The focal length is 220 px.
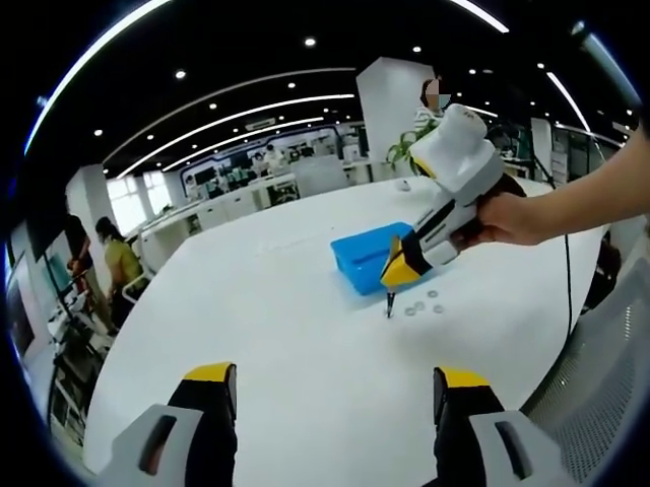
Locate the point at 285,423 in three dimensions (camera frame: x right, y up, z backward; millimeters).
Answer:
(-52, -169, -172)

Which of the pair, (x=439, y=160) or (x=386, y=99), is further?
(x=386, y=99)

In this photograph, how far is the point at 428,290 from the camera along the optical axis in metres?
0.317

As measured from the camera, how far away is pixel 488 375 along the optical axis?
0.548ft

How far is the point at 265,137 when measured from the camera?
4.558m

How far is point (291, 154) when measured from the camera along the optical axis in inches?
185.07

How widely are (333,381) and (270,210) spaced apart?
0.937 meters

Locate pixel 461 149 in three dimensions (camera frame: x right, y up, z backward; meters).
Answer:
(0.099, 0.089, -0.131)

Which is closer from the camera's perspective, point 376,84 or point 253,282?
point 253,282

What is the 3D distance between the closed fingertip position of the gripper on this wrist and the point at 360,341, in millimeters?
153

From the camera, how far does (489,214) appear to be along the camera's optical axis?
0.150 meters

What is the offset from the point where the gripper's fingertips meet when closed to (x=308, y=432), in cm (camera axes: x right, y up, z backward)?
(-3.1, -11.1, -4.6)

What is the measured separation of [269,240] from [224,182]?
5121 mm

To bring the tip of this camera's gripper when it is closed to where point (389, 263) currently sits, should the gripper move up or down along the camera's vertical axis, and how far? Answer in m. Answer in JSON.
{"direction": "up", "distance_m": 0.057}

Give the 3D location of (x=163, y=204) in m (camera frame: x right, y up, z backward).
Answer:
(-4.669, 1.557, -4.212)

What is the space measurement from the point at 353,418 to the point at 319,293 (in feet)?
0.727

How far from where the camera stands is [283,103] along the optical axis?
11.765 feet

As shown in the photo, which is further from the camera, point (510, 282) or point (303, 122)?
point (303, 122)

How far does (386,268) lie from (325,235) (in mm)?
359

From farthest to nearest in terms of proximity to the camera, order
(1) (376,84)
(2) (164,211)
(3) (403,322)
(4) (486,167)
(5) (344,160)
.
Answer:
1. (2) (164,211)
2. (5) (344,160)
3. (1) (376,84)
4. (3) (403,322)
5. (4) (486,167)

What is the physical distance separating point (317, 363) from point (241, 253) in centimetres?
46.5

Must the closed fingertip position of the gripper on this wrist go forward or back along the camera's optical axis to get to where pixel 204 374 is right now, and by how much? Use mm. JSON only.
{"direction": "back", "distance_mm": 37}

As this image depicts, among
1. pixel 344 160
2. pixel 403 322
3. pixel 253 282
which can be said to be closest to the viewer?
pixel 403 322

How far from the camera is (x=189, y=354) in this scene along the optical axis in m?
0.268

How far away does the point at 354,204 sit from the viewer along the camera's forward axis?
32.17 inches

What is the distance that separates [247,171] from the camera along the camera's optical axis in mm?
4664

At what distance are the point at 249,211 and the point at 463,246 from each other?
2694 millimetres
